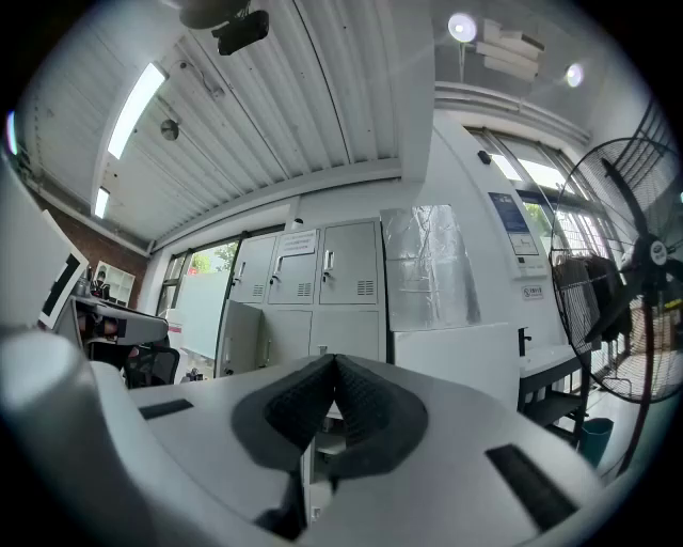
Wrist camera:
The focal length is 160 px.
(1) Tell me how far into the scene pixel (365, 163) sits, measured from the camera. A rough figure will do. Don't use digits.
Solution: one hundred forty-four centimetres
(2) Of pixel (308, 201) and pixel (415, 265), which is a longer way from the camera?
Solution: pixel (308, 201)
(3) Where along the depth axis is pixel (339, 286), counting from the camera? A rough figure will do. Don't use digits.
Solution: seventy-two centimetres
